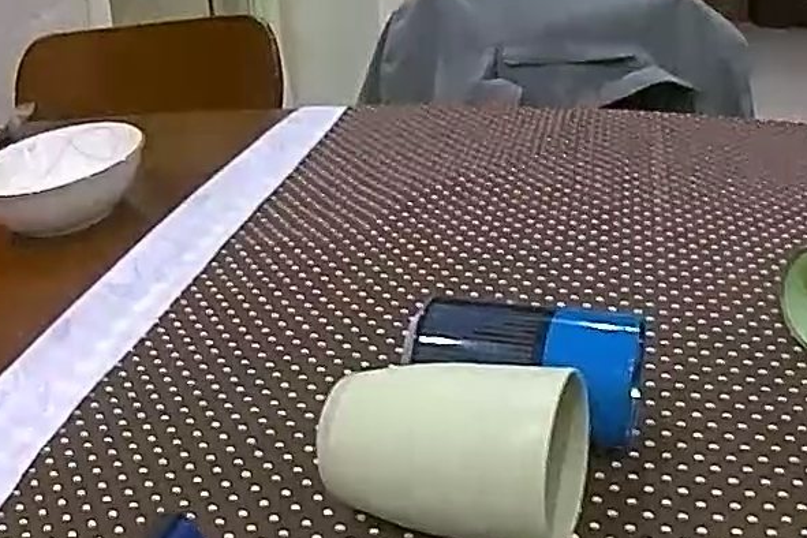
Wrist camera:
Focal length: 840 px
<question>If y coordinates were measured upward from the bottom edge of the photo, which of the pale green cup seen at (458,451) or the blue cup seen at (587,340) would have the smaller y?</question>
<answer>the pale green cup</answer>
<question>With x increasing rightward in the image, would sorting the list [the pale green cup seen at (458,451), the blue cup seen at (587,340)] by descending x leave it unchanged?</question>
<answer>no</answer>
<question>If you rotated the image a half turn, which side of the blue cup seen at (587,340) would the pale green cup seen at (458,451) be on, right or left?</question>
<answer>right</answer>
